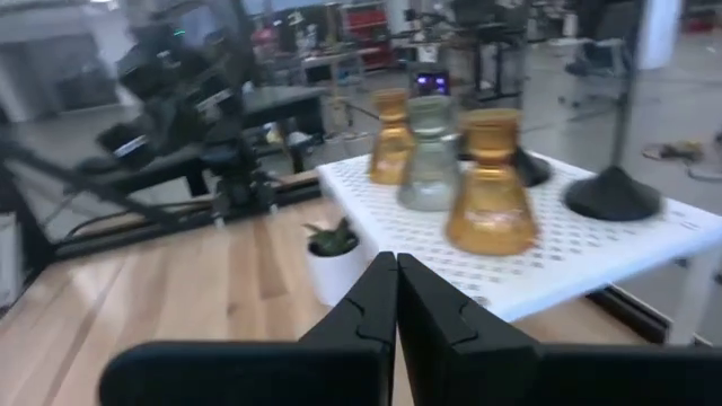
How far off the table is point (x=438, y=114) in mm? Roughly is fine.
233 mm.
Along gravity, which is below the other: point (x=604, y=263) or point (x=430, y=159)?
Point (x=604, y=263).
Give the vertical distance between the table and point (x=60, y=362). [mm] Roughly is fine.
0 mm.
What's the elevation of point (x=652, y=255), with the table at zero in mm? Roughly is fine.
155 mm.
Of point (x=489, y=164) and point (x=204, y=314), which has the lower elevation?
Point (x=204, y=314).
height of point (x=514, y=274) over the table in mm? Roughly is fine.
157 mm.
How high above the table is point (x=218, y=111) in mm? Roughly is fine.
232 mm.
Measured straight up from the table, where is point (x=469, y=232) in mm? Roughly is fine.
169 mm.
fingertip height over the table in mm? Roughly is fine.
244 mm.
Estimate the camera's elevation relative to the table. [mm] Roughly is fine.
309 mm.
